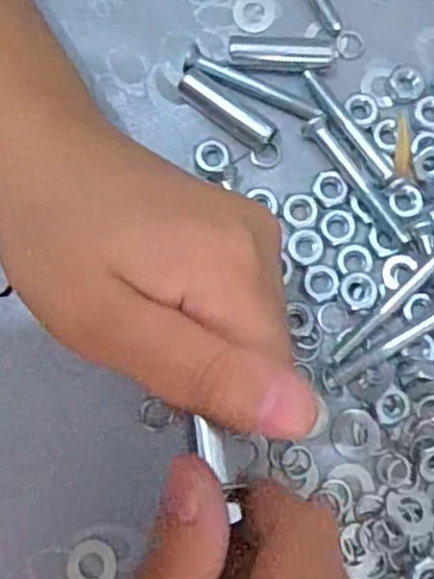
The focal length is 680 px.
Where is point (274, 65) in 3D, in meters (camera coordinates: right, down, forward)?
(0.022, -0.085, 0.251)

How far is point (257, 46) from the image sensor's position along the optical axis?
24.8cm

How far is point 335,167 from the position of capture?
0.25m

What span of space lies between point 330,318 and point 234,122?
0.262 feet

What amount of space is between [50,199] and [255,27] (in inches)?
4.87

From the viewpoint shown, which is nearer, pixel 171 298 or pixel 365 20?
pixel 171 298

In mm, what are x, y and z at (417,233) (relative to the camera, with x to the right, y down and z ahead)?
(71, -20, 239)

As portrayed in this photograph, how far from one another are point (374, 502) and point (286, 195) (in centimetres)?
11.1

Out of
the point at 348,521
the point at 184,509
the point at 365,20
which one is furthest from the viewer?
the point at 365,20

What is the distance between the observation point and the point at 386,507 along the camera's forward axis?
0.772 ft

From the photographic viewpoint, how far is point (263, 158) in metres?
0.25

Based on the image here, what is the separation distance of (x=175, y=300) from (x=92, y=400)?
94 millimetres

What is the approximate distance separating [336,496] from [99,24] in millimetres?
196

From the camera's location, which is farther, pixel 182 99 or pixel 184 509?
pixel 182 99

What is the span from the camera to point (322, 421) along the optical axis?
242 mm

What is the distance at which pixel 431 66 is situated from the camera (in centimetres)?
25.6

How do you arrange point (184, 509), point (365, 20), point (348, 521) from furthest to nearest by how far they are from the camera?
point (365, 20)
point (348, 521)
point (184, 509)

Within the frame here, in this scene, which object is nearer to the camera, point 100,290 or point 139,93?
point 100,290

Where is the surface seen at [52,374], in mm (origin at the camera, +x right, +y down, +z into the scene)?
(-59, 30, 244)

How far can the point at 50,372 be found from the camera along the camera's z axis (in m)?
0.24

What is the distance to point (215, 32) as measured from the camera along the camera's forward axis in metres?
0.26

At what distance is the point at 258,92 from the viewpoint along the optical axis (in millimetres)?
250

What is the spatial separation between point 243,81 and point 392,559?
0.575 ft
